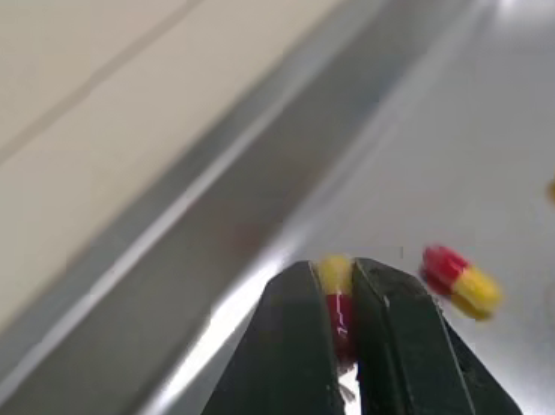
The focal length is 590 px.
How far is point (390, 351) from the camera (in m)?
0.071
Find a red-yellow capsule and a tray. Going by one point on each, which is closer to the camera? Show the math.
Red-yellow capsule: pixel (460, 278), depth ≈ 13.7 cm
Tray: pixel (414, 125), depth ≈ 17.5 cm
Depths: 13.7 < 17.5
Answer: red-yellow capsule
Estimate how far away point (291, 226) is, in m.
0.157
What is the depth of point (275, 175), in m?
0.151
